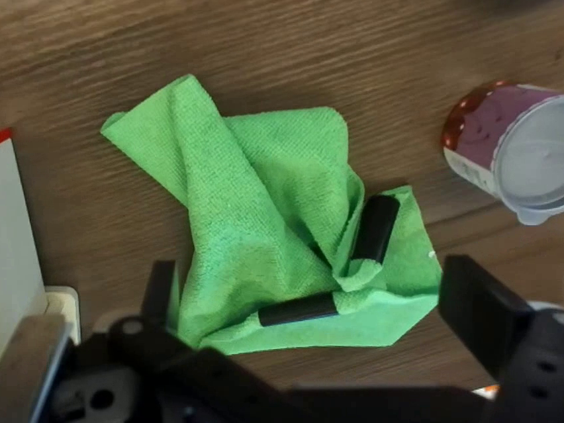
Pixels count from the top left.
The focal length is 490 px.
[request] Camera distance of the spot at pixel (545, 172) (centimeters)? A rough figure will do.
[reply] Its depth is about 29 centimeters.
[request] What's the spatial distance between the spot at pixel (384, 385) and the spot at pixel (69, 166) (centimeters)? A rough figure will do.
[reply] ~30 centimeters
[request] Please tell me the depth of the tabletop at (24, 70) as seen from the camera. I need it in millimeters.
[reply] The depth is 265 millimeters.
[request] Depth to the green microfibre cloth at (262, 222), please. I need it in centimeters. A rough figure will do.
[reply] I'd say 29 centimeters.
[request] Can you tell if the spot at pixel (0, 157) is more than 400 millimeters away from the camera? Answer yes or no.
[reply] No
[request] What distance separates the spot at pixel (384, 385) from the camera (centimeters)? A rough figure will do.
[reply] Roughly 41 centimeters from the viewpoint.
